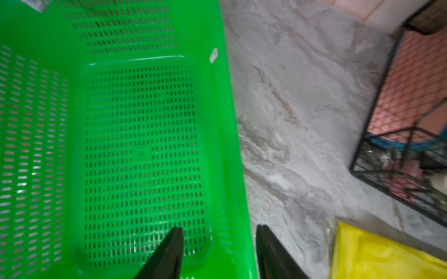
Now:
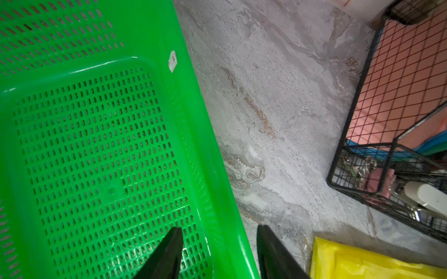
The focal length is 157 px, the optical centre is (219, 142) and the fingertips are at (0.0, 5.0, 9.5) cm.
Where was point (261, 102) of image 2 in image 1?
[287, 95]
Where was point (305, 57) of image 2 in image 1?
[327, 60]
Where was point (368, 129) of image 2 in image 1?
[387, 122]
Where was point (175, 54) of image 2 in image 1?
[217, 50]
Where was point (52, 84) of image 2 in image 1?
[119, 66]
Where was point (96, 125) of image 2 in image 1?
[142, 101]
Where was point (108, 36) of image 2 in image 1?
[168, 37]
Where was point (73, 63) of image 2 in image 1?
[137, 53]
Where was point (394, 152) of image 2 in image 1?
[414, 139]
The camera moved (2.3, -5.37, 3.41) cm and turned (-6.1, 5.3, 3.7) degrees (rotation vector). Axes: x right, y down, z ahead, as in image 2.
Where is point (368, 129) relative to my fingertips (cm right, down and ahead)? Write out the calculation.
Same point in image 1: (387, 122)
Lens distortion: small
With the camera's turn undone = (387, 122) rotated by (6.1, -5.3, -3.7) degrees = (360, 98)
Disparity in y = 98 − 129 = -31 px
Pixels from centre = 98 − 142 = -44 px
Depth = (focal length × move down − pixels from centre × move ahead) ÷ disparity = (157 × (-5.37) − (-44) × 3.41) ÷ (-31) = (-843.09 − (-150.04)) ÷ (-31) = -693.05 ÷ (-31) = 22.4 cm
Right of the camera ≈ 21.4 cm
Down from the camera ≈ -1.8 cm
Offset = (right, down, depth) − fingertips = (21.4, -1.8, 22.4) − (0.0, 5.0, 9.5) = (21.4, -6.8, 12.9) cm
Between the fingers? no
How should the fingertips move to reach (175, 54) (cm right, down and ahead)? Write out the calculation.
Same point in image 1: (217, 50)
Lens distortion: small, but non-square pixels can throw off triangulation
Estimated depth ≈ 13.4 cm
Right of the camera ≈ -3.8 cm
Down from the camera ≈ -7.1 cm
Offset = (right, down, depth) − fingertips = (-3.8, -7.1, 13.4) − (0.0, 5.0, 9.5) = (-3.8, -12.1, 3.9) cm
Between the fingers? no
